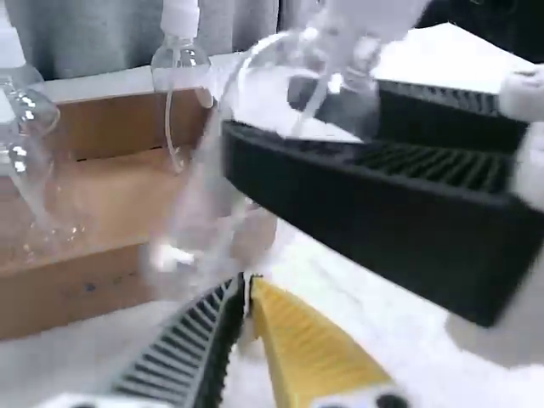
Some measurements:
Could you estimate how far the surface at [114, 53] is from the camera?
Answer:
Roughly 44.9 centimetres.
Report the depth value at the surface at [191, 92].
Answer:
Close to 30.8 centimetres.
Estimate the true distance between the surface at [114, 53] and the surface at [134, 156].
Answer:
My estimate is 19.4 centimetres.
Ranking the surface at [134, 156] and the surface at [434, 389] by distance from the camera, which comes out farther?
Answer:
The surface at [134, 156] is more distant.
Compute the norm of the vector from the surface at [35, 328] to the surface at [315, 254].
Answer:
Close to 17.5 centimetres.
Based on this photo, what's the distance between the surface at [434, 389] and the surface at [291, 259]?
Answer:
Roughly 11.3 centimetres in a straight line.
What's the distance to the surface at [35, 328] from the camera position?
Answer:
Approximately 21.1 centimetres.
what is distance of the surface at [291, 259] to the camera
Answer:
Roughly 26.8 centimetres.
